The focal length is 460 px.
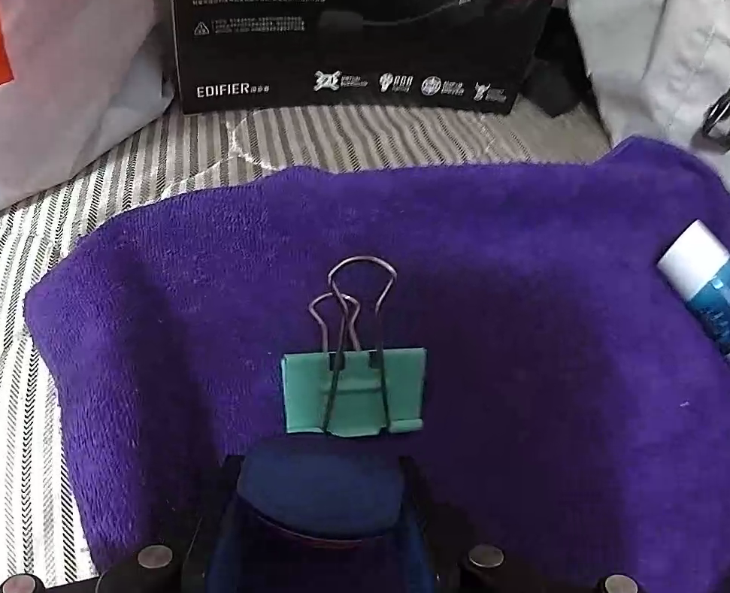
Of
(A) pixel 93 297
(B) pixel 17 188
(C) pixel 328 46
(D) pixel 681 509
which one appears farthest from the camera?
(C) pixel 328 46

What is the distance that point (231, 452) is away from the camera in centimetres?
12.6

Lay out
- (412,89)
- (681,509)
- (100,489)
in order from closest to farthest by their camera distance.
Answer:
(100,489), (681,509), (412,89)

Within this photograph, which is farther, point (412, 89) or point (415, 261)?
point (412, 89)

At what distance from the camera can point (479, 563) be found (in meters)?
0.07

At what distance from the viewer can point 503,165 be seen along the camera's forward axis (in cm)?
18.2

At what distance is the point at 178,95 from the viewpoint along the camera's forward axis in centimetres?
23.8

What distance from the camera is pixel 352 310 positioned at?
16.3 cm

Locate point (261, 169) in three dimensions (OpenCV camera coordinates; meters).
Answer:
(-0.049, -0.063, 0.215)

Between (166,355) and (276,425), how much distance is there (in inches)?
1.54

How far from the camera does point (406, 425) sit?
5.36 inches

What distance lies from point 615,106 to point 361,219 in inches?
9.49

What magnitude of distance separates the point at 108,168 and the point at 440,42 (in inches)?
7.55

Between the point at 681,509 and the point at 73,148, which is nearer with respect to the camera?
the point at 681,509

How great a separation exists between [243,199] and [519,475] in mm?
127

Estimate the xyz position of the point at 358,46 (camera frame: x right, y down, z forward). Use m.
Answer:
(-0.001, -0.137, 0.226)

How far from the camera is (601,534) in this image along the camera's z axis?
128 millimetres

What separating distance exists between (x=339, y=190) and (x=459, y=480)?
0.10m

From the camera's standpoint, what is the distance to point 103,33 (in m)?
0.15

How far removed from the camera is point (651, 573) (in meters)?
0.12

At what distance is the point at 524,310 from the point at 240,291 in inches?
4.30

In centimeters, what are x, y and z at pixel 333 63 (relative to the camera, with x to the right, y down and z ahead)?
(-1.4, -12.9, 23.2)

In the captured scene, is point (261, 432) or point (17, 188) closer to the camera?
point (261, 432)
